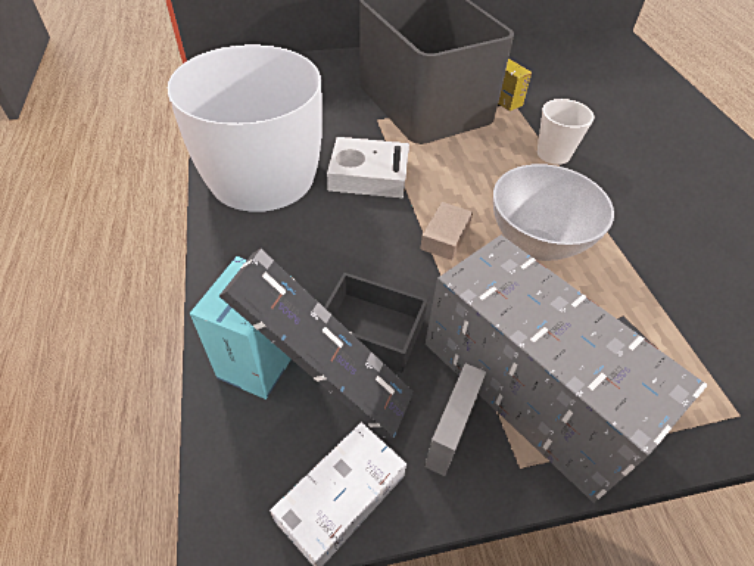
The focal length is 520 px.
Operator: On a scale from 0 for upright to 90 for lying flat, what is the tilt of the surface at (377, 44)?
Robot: 0°
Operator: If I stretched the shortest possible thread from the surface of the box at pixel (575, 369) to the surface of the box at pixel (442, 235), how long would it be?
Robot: 7.5 cm
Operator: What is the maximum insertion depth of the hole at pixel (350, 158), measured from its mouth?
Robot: 2.2 cm
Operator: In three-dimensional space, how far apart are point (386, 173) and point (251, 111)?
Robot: 23.8 cm
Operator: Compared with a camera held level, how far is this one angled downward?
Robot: 50°
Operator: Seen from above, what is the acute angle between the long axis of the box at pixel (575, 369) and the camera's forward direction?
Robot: 43°
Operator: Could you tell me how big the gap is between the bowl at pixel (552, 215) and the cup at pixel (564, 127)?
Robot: 10.4 cm
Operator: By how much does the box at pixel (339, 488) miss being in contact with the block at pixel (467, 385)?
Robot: 2.3 cm
